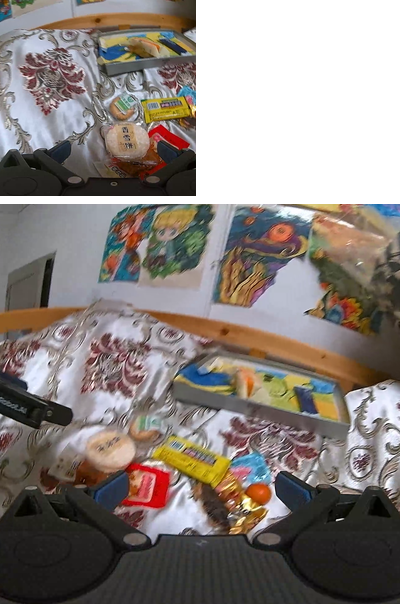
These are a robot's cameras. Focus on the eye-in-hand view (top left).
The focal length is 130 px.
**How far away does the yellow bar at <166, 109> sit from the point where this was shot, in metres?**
0.248

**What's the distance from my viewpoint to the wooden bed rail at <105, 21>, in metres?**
0.467

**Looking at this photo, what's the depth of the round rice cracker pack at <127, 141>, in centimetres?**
19.8

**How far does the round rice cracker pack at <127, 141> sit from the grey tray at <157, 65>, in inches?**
9.3

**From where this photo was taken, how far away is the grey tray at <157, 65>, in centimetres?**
33.1

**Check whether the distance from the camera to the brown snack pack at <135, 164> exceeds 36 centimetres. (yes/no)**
no

